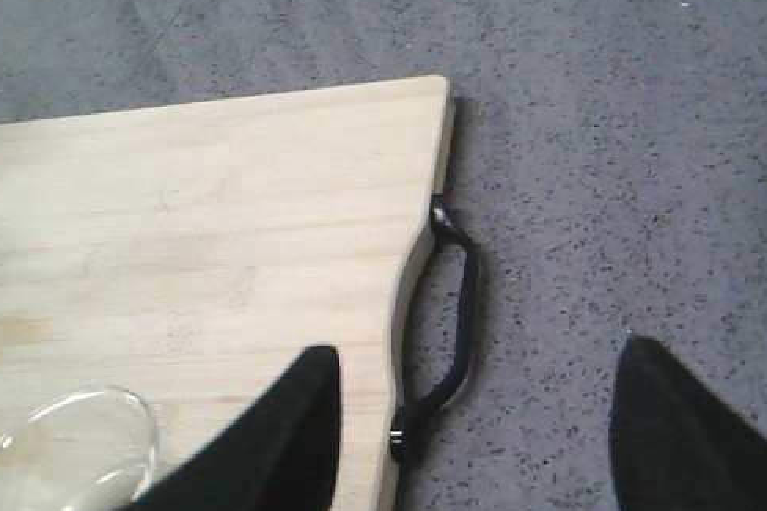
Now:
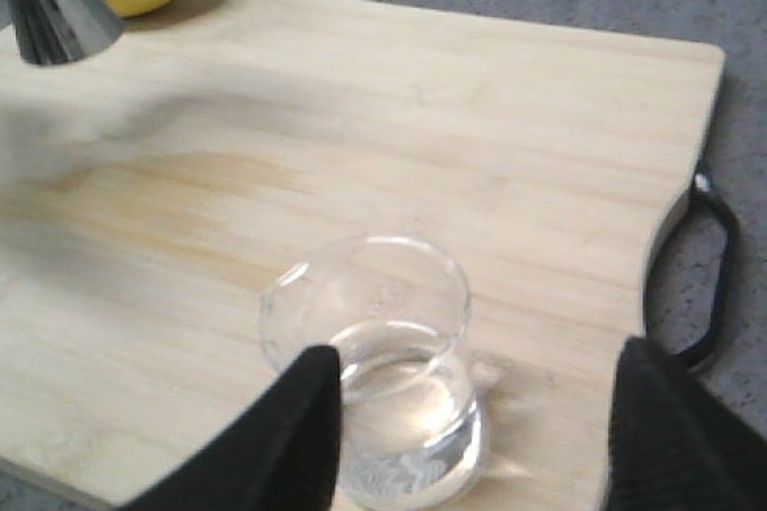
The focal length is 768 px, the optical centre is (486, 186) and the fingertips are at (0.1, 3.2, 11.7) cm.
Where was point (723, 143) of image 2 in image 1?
[463, 166]
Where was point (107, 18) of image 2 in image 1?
out of view
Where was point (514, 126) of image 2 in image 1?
[259, 208]
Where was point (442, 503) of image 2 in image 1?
out of view
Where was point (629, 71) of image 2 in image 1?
[363, 121]
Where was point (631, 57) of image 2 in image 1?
[364, 106]
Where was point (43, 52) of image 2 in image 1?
out of view
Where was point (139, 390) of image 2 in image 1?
out of view
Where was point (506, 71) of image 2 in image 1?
[247, 152]
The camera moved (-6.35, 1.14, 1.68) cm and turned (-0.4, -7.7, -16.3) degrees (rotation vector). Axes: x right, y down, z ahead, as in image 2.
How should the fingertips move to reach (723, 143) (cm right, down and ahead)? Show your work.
In image 1: (463, 166)
Lens distortion: small
Without the rotation = (463, 166) rotated by (0.4, 7.7, 16.3) degrees = (572, 170)
Parallax in x = 572 - 723 = -151 px
Pixels from centre = 572 - 486 = 86 px
Depth = (focal length · move right - pixels from centre · move ahead) / parallax = (768 · (-6.35) - 86 · 1.68) / (-151) = (-4876.8 - 144.48) / (-151) = -5021.28 / (-151) = 33.3 cm
Right of the camera = (x - centre x) · depth / focal length = (723 - 486) · 33.3 / 768 = 10.3 cm
Down from the camera = (y - centre y) · depth / focal length = (143 - 186) · 33.3 / 768 = -1.9 cm
Offset = (right, down, depth) - fingertips = (10.3, -1.9, 33.3) - (0.1, 3.2, 11.7) = (10.2, -5.1, 21.6) cm
Is that point where the fingertips would close? no
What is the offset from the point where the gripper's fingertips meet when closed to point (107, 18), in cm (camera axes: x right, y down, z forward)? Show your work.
In image 1: out of view, so can't triangulate
Estimated depth ≈ 31.3 cm
Right of the camera ≈ -15.3 cm
Down from the camera ≈ -6.8 cm
Offset = (right, down, depth) - fingertips = (-15.3, -6.8, 31.3) - (0.1, 3.2, 11.7) = (-15.4, -10.0, 19.6) cm
Is that point where the fingertips would close? no
